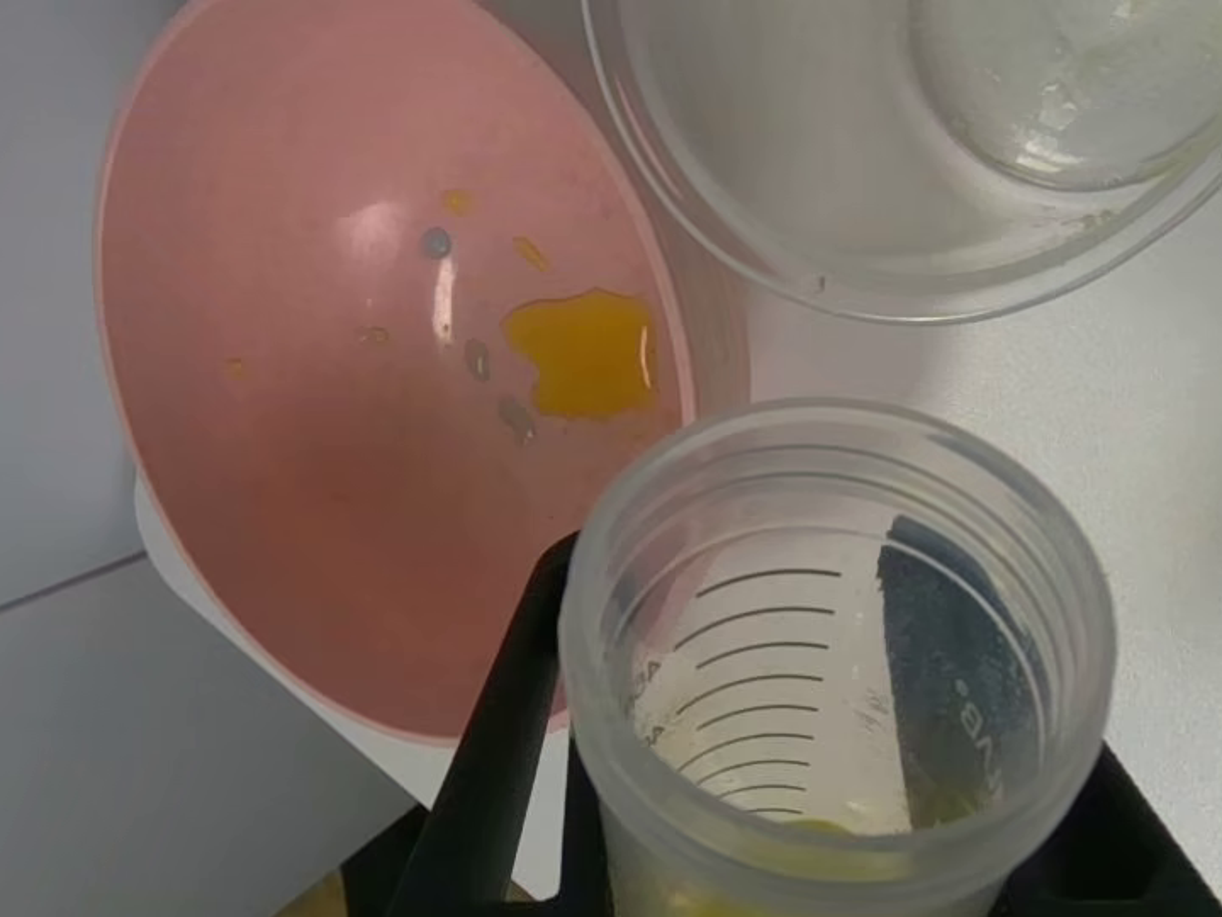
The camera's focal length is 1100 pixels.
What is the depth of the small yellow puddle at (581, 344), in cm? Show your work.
Actual size: about 2.9 cm
Edges: (572, 297), (597, 420)
Size in pixels = sqrt((597 - 572)^2 + (420 - 297)^2) = 126 px
Distance from the camera = focal length * actual size / size in pixels = 1100 * 2.9 / 126 = 25.3 cm
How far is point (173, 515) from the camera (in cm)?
25.1
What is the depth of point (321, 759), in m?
0.666
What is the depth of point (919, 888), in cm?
7.2
